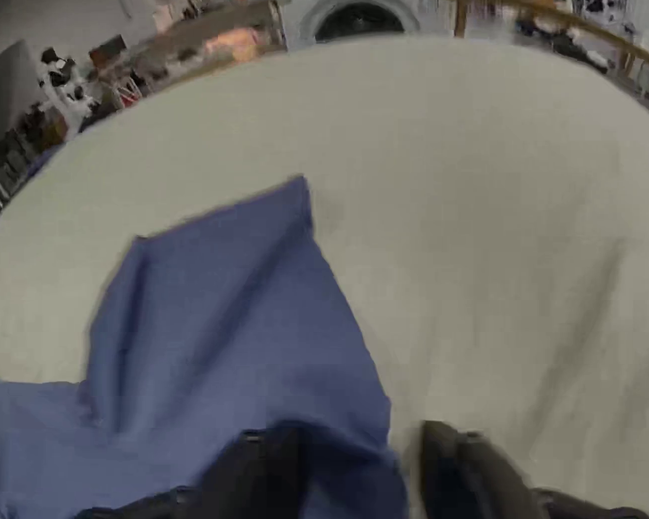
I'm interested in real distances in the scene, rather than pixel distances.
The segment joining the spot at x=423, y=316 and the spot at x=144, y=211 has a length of 270 mm.
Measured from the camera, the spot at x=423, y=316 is 135 mm away.
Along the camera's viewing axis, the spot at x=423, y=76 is 334 mm out.
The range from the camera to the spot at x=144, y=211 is 250 mm.
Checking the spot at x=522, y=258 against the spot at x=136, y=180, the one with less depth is the spot at x=522, y=258.
